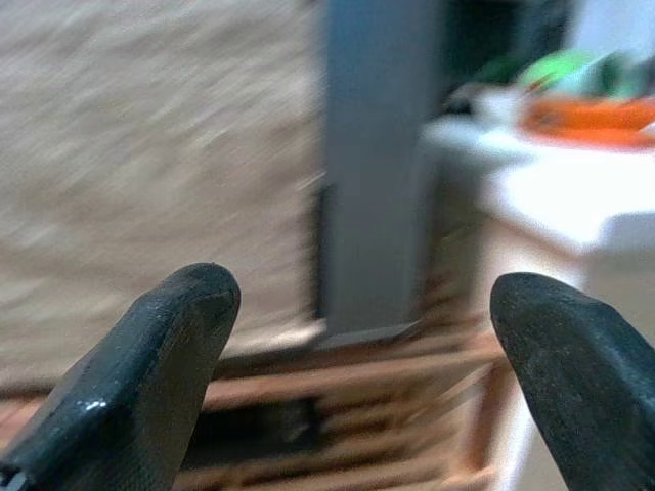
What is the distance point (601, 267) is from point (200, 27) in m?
0.325

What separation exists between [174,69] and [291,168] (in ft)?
0.300

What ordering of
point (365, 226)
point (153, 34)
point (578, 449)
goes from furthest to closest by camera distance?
point (365, 226) > point (153, 34) > point (578, 449)

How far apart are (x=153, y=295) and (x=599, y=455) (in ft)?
0.260

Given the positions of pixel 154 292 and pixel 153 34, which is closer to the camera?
pixel 154 292

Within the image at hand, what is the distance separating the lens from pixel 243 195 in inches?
10.91

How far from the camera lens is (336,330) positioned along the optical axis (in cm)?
35.0

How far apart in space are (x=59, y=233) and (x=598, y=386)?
0.921 ft

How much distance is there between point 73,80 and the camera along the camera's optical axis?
0.751ft

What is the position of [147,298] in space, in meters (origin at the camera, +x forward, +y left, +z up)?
(0.076, 0.033, -0.010)

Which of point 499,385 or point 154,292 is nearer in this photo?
point 154,292

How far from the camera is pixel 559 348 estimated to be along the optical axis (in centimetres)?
7.6

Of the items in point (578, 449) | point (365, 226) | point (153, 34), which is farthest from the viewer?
point (365, 226)

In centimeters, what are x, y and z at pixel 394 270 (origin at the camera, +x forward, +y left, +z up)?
(35.6, -5.4, -2.2)

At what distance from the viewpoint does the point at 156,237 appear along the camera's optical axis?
0.883ft

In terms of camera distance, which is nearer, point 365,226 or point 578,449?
point 578,449

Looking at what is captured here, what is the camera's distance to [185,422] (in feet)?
0.249

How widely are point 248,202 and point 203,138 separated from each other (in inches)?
1.94

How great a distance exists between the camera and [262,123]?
26.5 cm

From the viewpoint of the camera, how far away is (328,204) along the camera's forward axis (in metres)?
0.304

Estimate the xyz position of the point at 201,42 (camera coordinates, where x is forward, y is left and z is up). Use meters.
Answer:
(0.239, 0.075, 0.116)

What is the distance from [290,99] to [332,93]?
29 millimetres

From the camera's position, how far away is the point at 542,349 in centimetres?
8.0
